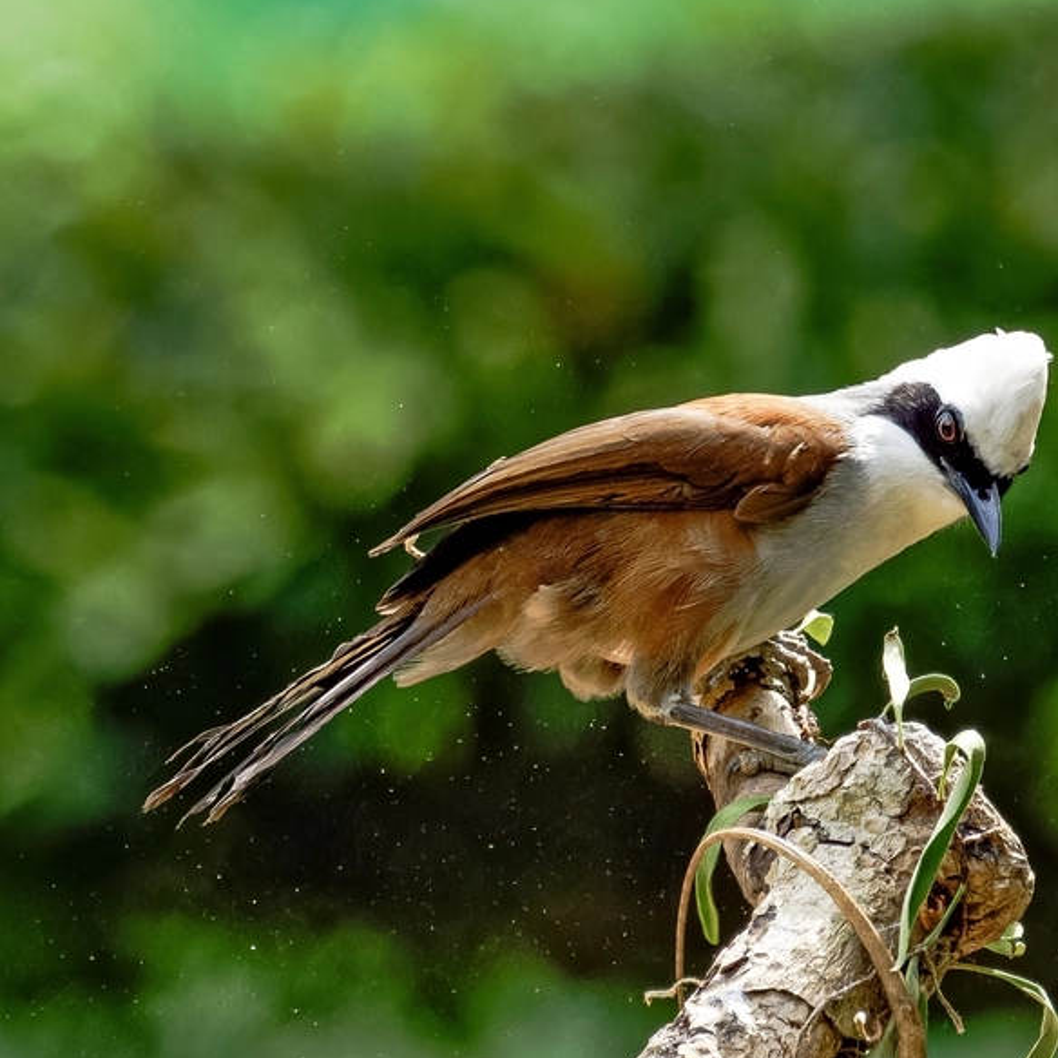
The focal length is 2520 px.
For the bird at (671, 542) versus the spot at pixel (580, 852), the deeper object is the spot at pixel (580, 852).
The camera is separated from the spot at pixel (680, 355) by 92.6 centimeters.
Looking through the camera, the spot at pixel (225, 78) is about 91.1 centimeters away.
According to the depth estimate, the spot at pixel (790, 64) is 91.8 centimeters from the camera.
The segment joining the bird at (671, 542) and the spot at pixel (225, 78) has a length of 28.8 centimeters.
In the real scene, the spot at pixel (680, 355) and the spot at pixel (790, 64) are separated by 11.3 centimeters, point to point.
